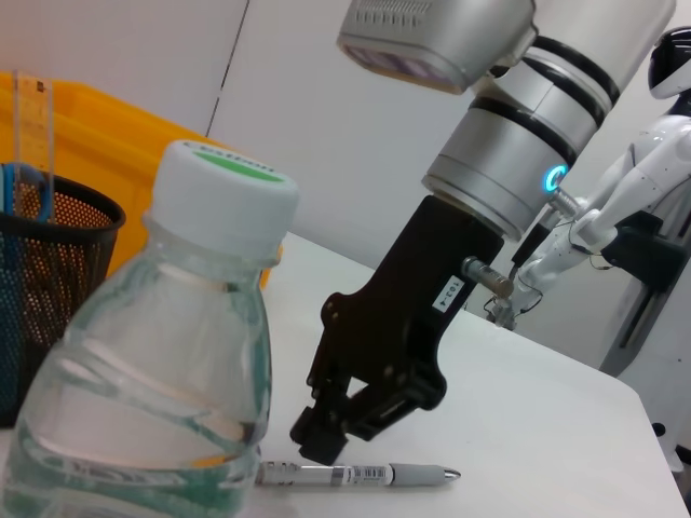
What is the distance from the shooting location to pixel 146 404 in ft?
0.473

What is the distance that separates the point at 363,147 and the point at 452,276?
51.1 centimetres

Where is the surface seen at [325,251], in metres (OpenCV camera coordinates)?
(-0.016, -0.012, 0.804)

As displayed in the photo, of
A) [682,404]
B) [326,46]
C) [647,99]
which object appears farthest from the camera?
[647,99]

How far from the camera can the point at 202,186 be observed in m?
0.139

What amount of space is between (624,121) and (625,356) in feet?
2.656

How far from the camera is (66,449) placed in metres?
0.142

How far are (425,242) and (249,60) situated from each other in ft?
1.850

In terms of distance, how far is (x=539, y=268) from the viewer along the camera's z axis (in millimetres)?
1799

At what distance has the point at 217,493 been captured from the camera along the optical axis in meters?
0.157

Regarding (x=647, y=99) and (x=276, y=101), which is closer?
(x=276, y=101)

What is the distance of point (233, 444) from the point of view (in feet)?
0.516

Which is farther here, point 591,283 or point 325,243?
point 591,283

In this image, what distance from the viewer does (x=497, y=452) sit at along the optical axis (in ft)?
1.543

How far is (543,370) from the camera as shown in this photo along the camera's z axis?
680 mm

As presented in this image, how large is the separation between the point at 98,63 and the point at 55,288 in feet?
1.175

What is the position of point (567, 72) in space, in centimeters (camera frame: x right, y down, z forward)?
(11.2, -9.2, 32.4)

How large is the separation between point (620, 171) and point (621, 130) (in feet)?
1.266

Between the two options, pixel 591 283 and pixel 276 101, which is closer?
pixel 276 101

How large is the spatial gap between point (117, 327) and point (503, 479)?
0.354 m

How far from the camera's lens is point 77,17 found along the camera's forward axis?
54.6 centimetres

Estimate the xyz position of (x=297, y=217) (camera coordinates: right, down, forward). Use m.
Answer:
(-0.053, -0.058, 0.857)

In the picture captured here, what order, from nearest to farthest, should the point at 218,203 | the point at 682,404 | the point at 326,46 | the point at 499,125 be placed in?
the point at 218,203, the point at 499,125, the point at 326,46, the point at 682,404
